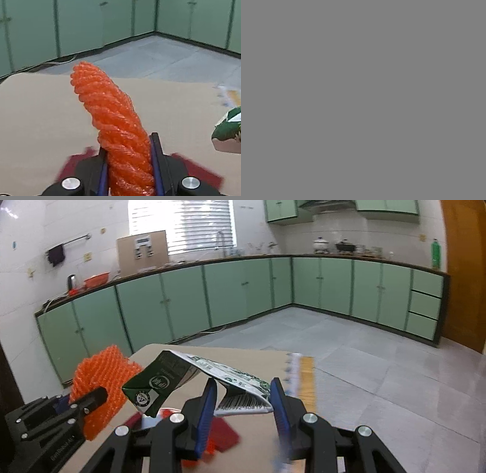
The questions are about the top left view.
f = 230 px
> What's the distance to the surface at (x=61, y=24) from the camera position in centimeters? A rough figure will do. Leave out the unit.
175
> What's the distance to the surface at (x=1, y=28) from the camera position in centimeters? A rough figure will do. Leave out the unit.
140
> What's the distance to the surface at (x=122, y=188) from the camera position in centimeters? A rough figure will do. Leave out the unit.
9
